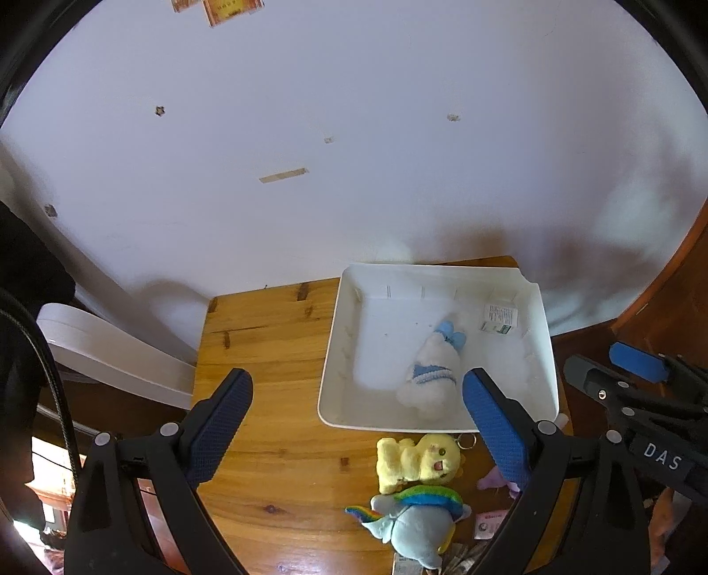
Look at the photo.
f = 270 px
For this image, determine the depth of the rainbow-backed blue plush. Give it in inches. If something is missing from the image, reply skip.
8.6 inches.
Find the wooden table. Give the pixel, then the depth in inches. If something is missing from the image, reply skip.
(x=275, y=354), 16.4 inches
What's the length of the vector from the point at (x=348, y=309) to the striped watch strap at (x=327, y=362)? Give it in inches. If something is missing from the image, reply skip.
skip
